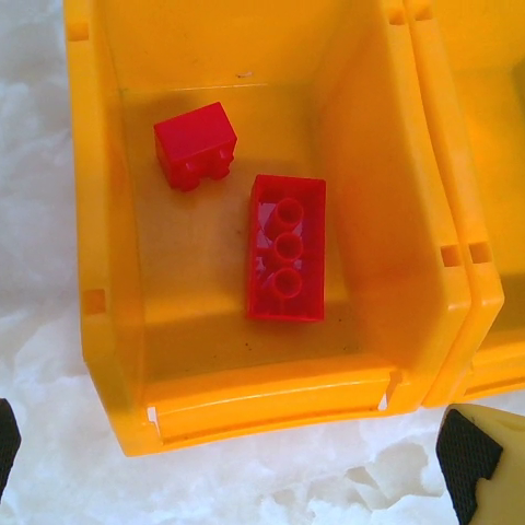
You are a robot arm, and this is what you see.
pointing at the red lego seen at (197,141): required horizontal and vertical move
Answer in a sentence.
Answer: 0.013 meters left and 0.039 meters up should do it.
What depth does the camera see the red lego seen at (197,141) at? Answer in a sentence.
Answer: It's roughly 0.186 meters from the lens.
